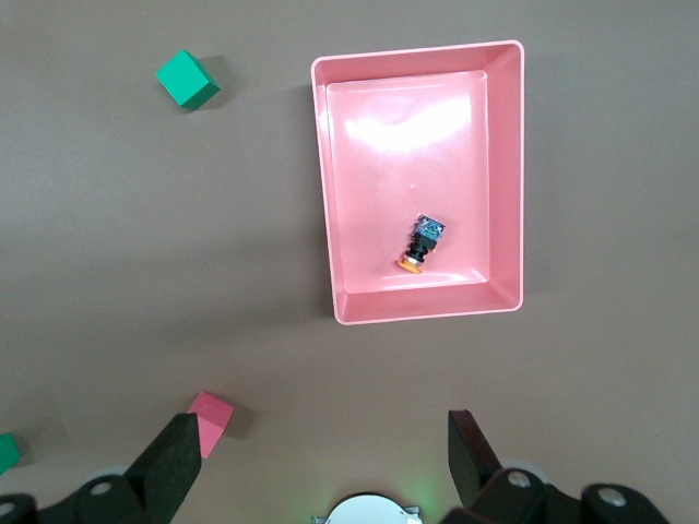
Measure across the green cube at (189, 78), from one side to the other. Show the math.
Actual span ≈ 5.5 cm
Opposite edges: (169, 96), (203, 68)
Apparent span = √((203 - 169)² + (96 - 68)²) = 44 px
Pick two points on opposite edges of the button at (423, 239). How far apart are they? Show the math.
Actual span ≈ 7.6 cm
Opposite edges: (410, 269), (432, 220)
Apparent span = √((432 - 410)² + (269 - 220)²) = 54 px
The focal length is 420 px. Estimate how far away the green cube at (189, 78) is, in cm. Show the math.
Depth = focal length × actual span / apparent span = 420 × 5.5 / 44 = 52.5 cm
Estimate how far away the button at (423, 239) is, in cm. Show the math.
Depth = focal length × actual span / apparent span = 420 × 7.6 / 54 = 59.1 cm
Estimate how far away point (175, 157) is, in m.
0.588
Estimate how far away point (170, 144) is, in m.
0.584
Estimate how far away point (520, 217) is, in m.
0.510
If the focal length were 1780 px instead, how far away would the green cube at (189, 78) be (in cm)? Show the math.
Depth = focal length × actual span / apparent span = 1780 × 5.5 / 44 = 222.5 cm
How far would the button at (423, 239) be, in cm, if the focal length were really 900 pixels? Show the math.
Depth = focal length × actual span / apparent span = 900 × 7.6 / 54 = 126.7 cm
